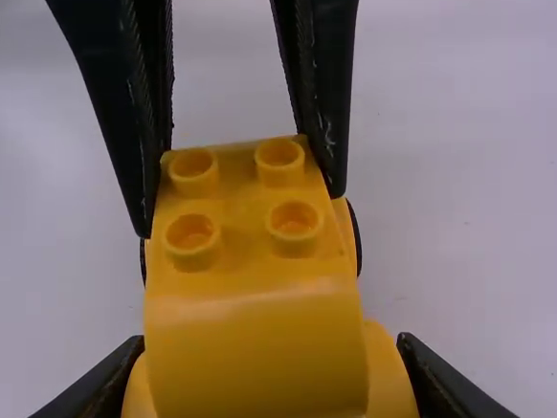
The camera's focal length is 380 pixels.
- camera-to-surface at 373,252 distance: 5.2 inches
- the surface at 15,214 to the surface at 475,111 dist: 8.6 inches
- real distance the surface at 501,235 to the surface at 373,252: 1.9 inches
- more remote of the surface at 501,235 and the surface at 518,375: The surface at 501,235
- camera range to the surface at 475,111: 7.6 inches
